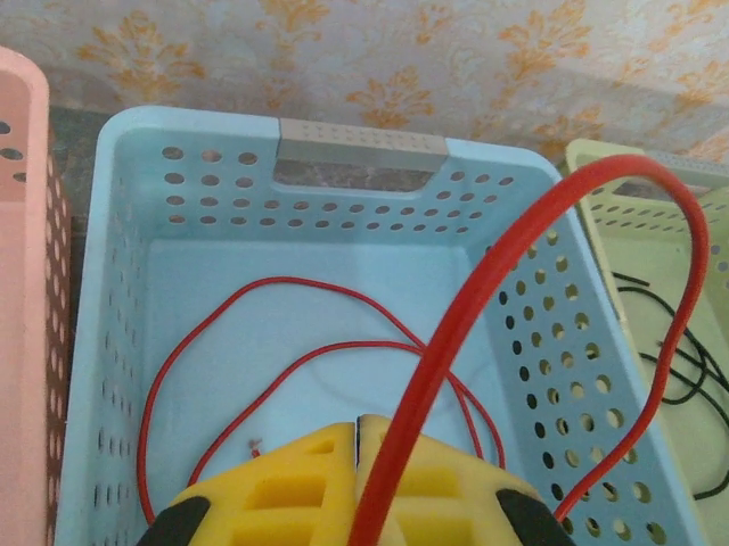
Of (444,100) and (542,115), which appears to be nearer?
(444,100)

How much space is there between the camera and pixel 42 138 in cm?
14.8

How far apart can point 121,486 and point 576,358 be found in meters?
0.201

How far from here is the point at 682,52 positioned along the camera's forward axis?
0.275 m

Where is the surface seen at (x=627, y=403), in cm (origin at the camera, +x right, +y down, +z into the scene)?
(11.5, 5.5, 19.0)

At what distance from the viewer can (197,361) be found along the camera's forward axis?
211mm

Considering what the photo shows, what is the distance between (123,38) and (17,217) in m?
0.101

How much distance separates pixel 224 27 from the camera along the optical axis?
0.728 feet

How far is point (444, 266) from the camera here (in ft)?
0.922

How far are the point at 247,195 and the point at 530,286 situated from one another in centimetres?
15.5

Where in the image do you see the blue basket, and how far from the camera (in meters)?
(148, 228), 0.210 meters

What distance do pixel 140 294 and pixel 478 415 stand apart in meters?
0.185

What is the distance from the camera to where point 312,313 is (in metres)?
0.240

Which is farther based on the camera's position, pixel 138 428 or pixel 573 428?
pixel 573 428

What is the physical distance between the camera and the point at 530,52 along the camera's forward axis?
0.853 ft

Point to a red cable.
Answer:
[478,296]

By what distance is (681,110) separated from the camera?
0.325m

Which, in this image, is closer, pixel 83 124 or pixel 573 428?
pixel 573 428

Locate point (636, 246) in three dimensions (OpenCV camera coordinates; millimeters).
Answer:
(218, -22, 350)
